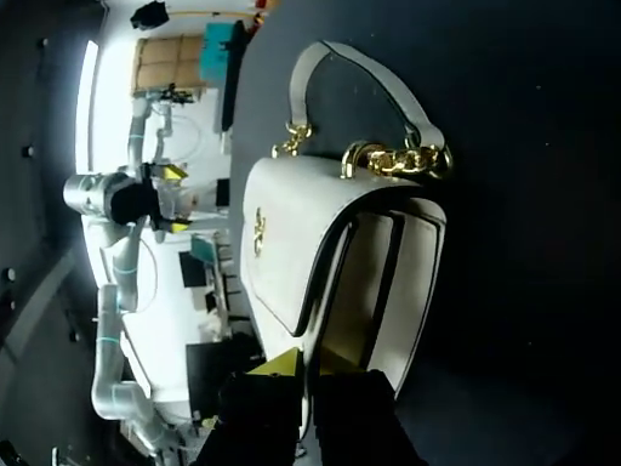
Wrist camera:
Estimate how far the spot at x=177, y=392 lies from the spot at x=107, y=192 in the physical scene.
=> Approximately 512.3 centimeters.
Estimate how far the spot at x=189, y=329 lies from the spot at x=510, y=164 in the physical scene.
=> Approximately 436.8 centimeters.
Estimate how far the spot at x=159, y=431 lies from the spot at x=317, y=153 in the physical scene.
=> Approximately 98.2 centimeters.
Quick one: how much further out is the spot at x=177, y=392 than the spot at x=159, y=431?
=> Approximately 321.2 centimeters.
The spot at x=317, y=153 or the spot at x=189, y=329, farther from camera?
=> The spot at x=189, y=329.
